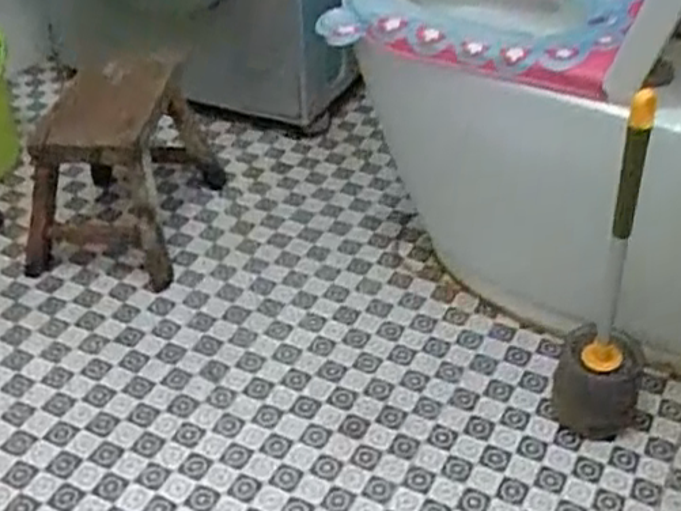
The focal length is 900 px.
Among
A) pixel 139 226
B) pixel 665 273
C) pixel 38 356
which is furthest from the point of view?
pixel 139 226

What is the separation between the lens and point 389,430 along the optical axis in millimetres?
1225

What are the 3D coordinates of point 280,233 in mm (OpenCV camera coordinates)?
(-105, -40, 1589)

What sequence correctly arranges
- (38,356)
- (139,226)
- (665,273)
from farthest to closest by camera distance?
(139,226) → (38,356) → (665,273)

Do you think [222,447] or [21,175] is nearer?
[222,447]

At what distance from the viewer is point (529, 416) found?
4.062ft

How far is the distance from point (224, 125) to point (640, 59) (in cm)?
93.5

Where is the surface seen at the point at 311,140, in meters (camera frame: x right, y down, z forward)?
(-0.059, -0.240, 1.878)

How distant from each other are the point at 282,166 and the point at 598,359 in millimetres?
807

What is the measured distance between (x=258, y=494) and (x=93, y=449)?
9.15 inches

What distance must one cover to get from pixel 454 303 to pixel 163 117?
0.676 m

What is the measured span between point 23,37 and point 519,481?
1387 millimetres

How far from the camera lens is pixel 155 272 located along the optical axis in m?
1.483

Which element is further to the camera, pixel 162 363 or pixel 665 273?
pixel 162 363

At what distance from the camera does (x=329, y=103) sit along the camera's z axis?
205.5 cm

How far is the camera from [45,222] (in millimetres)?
1441

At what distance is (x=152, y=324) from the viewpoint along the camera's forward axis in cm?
138.5

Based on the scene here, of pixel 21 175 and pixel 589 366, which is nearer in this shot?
pixel 589 366

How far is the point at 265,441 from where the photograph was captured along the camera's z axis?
121.1 cm

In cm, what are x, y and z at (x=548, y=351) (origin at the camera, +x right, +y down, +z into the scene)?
(30.8, 14.2, 131.7)

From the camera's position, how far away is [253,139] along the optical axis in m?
1.797

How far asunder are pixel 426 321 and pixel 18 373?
1.968ft

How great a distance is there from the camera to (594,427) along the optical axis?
1.205 metres
